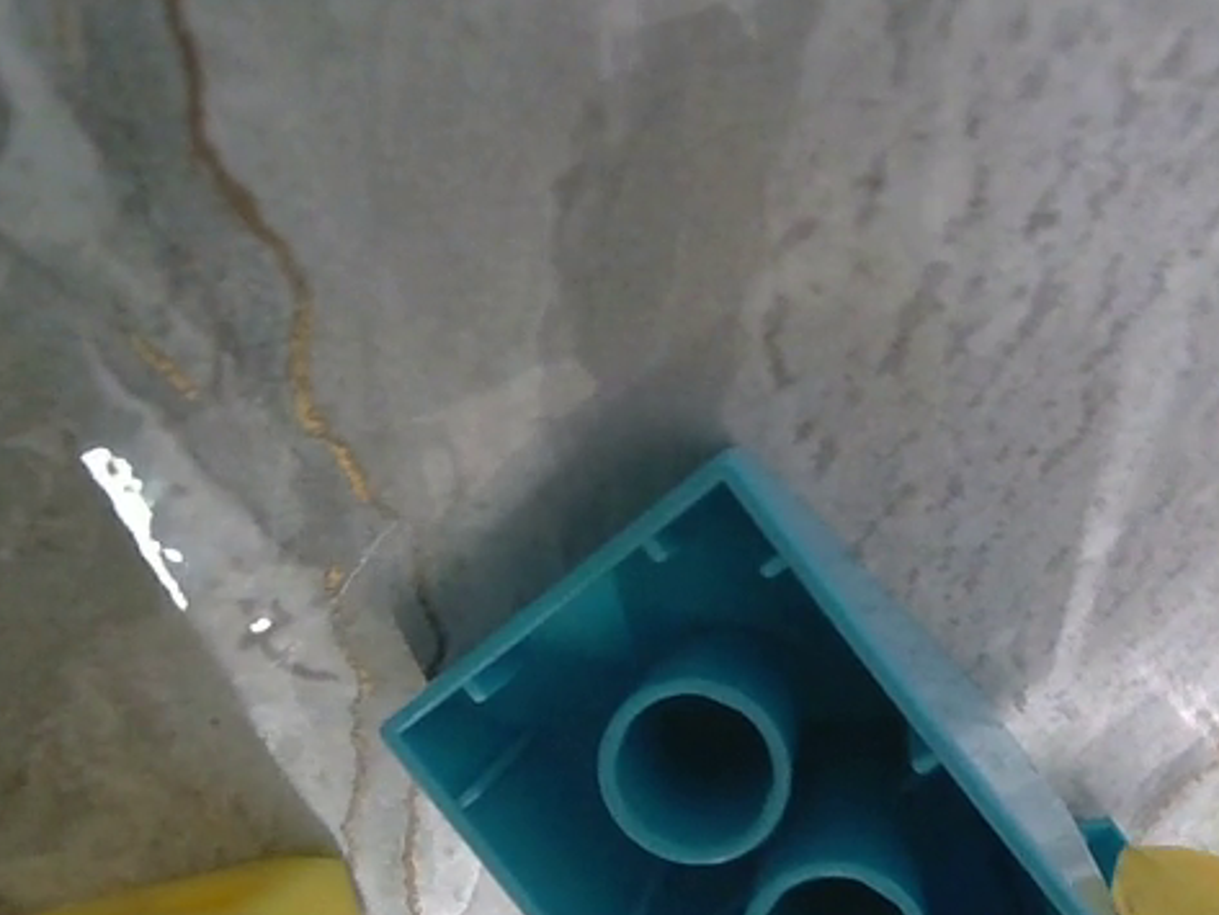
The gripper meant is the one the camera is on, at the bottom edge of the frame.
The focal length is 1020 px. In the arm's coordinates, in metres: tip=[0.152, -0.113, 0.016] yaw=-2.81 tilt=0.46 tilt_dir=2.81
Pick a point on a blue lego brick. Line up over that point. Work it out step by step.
Blue lego brick: at (771, 828)
Where the gripper would land: (727, 902)
Gap right in the picture: about 0.000 m
Gap up in the picture: about 0.027 m
Picture right, in the arm's axes = (cos(yaw), sin(yaw)) = (cos(-2.81), sin(-2.81)) = (-0.946, -0.326)
Picture up, in the arm's axes = (-sin(yaw), cos(yaw)) = (0.326, -0.946)
Move = gap right * picture right + gap up * picture up = 0.000 * (-0.946, -0.326) + 0.027 * (0.326, -0.946) = (0.009, -0.026) m
New position = tip + move = (0.152, -0.113) + (0.009, -0.026) = (0.161, -0.139) m
Distance to move = sqrt(0.009^2 + (-0.026)^2) = 0.028 m
Lined up already (within 0.02 m)? 0.028 >= 0.02, so no
